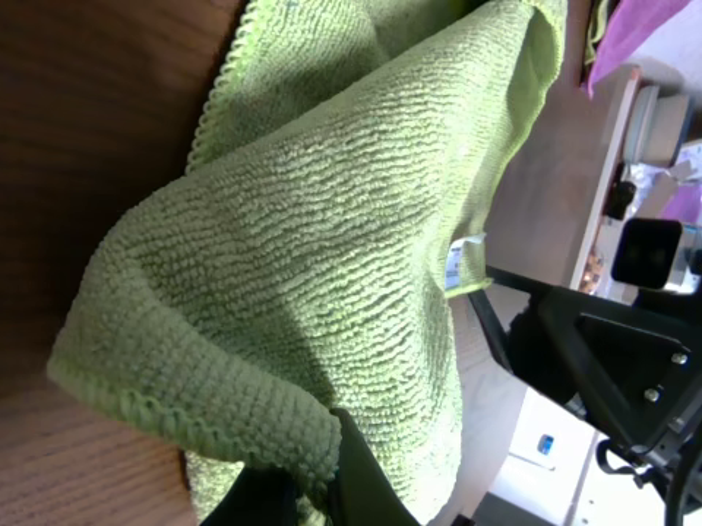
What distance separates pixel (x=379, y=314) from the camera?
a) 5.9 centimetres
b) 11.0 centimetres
b
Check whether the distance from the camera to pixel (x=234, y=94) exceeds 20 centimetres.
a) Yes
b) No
b
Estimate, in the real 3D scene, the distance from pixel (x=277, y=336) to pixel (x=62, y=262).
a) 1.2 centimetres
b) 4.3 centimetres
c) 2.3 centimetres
b
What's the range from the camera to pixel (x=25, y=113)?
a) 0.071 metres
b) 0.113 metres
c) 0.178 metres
a
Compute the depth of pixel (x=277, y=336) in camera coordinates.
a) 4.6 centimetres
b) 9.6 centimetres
b
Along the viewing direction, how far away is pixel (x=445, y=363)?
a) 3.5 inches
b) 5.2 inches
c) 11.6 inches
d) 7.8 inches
b
